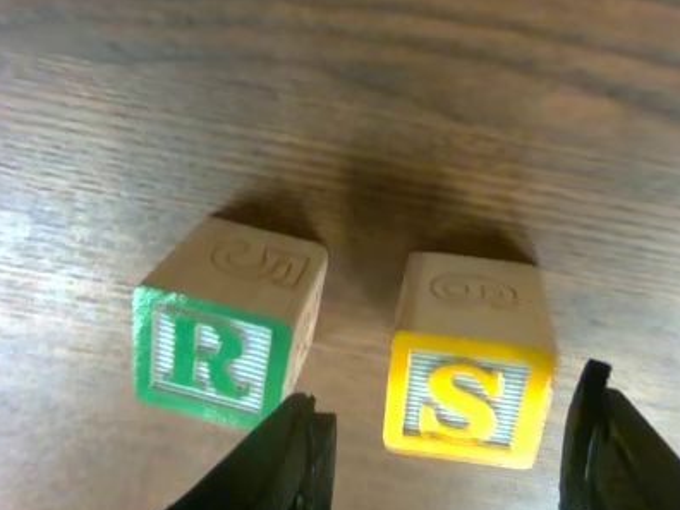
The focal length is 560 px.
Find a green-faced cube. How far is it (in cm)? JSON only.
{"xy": [225, 303], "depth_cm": 10.4}
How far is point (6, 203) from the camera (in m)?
0.13
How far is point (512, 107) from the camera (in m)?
0.11
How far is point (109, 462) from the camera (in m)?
0.17
